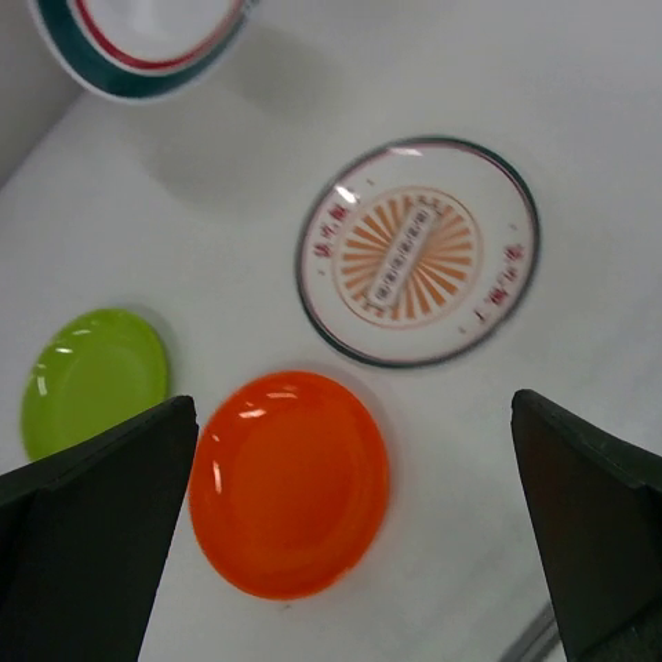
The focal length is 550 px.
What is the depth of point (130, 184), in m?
0.526
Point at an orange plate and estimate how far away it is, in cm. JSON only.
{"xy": [288, 488], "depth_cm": 37.6}
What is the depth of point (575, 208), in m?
0.371
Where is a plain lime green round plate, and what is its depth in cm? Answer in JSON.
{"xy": [98, 375], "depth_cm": 46.3}
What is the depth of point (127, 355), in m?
0.457
